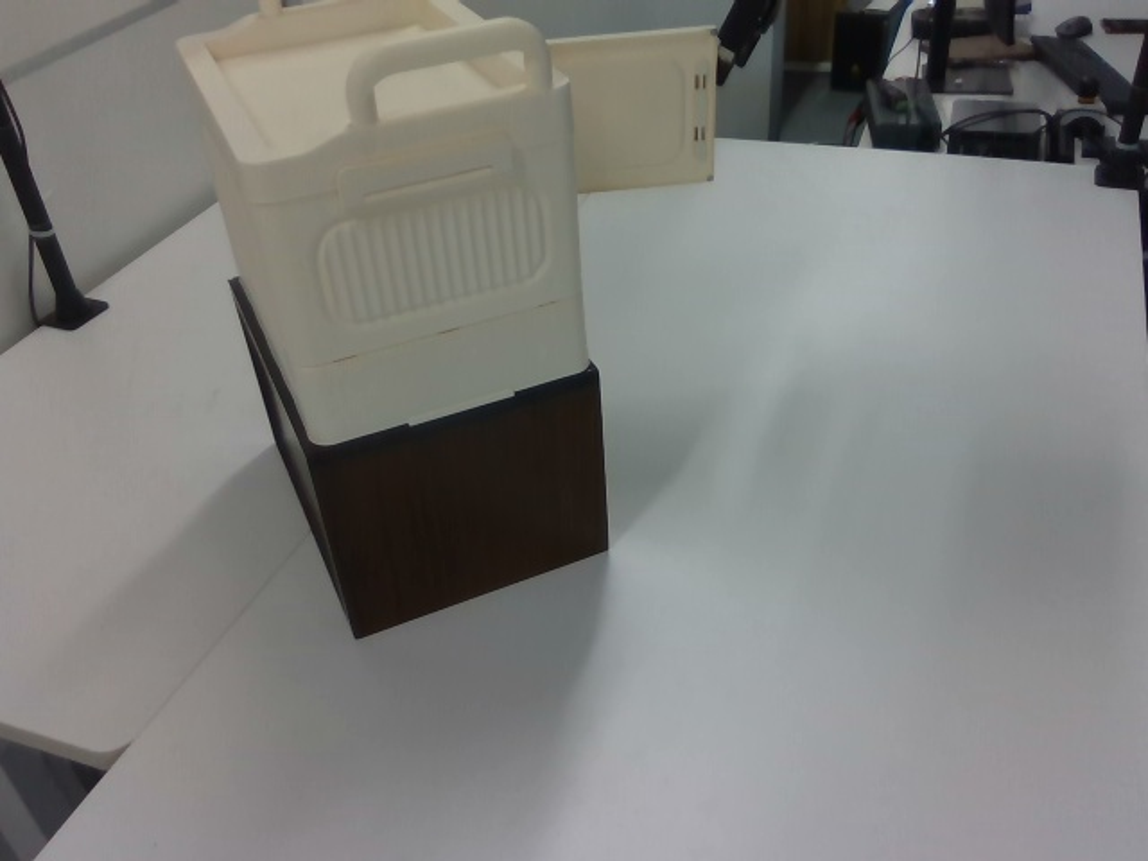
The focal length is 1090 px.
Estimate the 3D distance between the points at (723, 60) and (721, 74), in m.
0.01
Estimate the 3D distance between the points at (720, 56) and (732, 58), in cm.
1.3
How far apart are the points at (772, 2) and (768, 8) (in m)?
0.007
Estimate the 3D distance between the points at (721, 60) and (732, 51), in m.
0.01
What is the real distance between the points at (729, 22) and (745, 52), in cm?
12.7
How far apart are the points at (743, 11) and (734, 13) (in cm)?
0.9
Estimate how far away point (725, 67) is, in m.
1.08
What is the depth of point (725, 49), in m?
1.07
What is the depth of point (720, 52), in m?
1.07
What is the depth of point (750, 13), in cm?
103.2
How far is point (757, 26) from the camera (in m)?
1.06
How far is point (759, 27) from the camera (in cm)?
106.4
